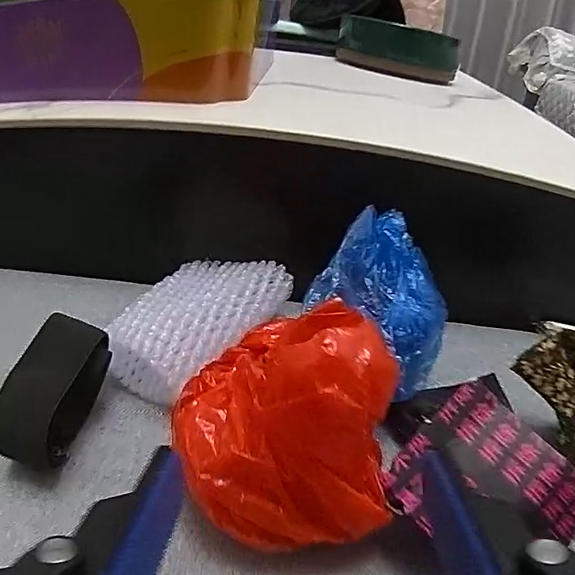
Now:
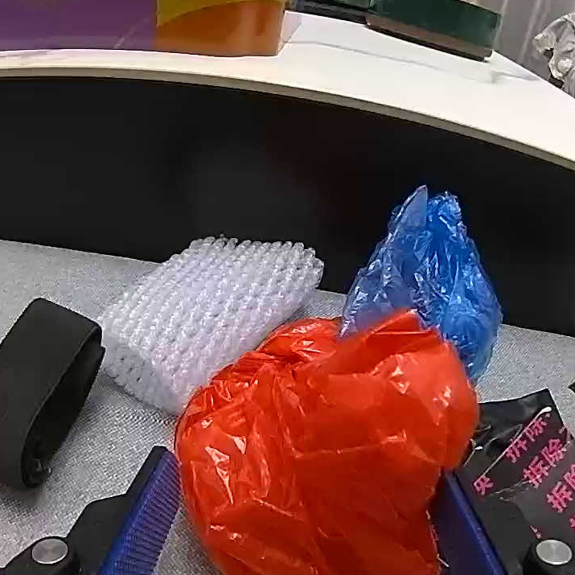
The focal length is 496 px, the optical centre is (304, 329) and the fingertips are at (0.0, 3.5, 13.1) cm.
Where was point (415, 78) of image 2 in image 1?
[372, 111]
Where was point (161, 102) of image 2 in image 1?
[148, 146]
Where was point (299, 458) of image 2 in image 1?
[262, 412]
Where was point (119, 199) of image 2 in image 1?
[117, 230]
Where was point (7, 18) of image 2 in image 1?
[10, 73]
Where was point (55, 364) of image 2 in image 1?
[71, 364]
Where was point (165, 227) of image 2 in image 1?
[157, 252]
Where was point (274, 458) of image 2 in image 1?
[247, 420]
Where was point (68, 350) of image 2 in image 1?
[82, 352]
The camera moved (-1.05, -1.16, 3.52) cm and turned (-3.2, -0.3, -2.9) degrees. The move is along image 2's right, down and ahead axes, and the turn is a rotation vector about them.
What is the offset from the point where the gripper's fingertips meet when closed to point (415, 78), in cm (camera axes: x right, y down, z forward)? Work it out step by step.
In image 1: (372, 111)
Lens distortion: too large to triangulate
Estimated depth ≈ 25.2 cm
Right of the camera ≈ 6.3 cm
Down from the camera ≈ -14.3 cm
Offset = (right, down, depth) - fingertips = (6.3, -14.3, 25.2) - (0.0, 3.5, 13.1) = (6.3, -17.8, 12.1) cm
Would the fingertips close on that exact spot? no
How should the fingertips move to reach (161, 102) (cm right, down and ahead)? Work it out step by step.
In image 1: (148, 146)
Lens distortion: too large to triangulate
Estimated depth ≈ 18.7 cm
Right of the camera ≈ -6.0 cm
Down from the camera ≈ -9.5 cm
Offset = (right, down, depth) - fingertips = (-6.0, -9.5, 18.7) - (0.0, 3.5, 13.1) = (-6.0, -13.0, 5.6) cm
Would the fingertips close on that exact spot? no
